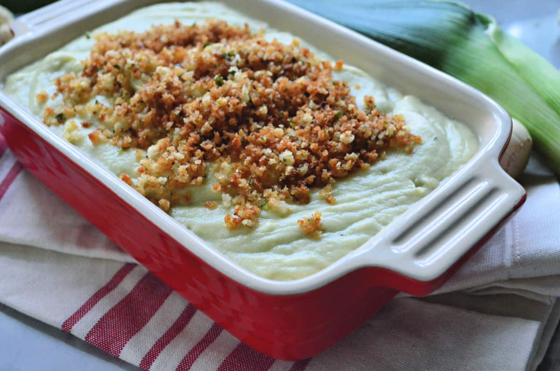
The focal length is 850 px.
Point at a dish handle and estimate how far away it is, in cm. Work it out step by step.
Position in the image: (444, 230)
Edges: (375, 279), (512, 178)
Apparent size = sqrt((512 - 375)^2 + (279 - 178)^2) = 170 px
True size ≈ 6.5 cm
Distance = focal length * true size / apparent size = 850 * 6.5 / 170 = 32.5 cm
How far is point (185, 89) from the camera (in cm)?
40.2
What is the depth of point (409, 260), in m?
0.318
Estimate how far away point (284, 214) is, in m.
0.354
